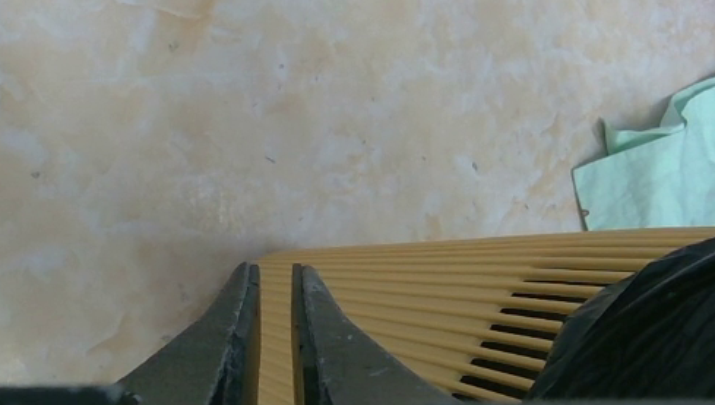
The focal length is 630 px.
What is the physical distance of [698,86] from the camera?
592mm

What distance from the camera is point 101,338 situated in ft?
1.02

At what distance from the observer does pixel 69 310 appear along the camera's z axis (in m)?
0.30

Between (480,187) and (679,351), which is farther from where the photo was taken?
(480,187)

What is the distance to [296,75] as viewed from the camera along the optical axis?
0.38 m

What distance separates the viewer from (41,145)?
297 mm

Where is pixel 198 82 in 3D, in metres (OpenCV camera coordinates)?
(-0.089, -0.067, 0.343)

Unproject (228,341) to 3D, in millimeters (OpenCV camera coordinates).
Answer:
(-20, 21, 96)

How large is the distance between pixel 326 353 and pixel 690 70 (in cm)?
60.1

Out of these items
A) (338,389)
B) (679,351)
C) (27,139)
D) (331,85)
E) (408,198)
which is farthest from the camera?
(408,198)

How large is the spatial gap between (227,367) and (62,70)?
0.27 m

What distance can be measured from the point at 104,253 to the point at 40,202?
4.1 centimetres

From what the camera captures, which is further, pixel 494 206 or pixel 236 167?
pixel 494 206

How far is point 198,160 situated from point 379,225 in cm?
12.7

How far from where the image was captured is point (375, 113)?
408 mm

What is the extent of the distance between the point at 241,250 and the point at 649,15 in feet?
1.38

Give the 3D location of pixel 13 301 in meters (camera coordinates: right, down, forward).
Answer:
(-0.167, 0.048, 0.287)

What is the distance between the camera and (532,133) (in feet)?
1.59

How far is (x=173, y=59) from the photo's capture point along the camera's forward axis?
0.34m

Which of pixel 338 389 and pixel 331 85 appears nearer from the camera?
pixel 338 389

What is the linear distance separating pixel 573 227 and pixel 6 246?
1.310ft

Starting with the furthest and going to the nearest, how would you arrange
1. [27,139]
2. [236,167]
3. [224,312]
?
[236,167] → [27,139] → [224,312]

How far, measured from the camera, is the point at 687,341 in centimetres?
15.7
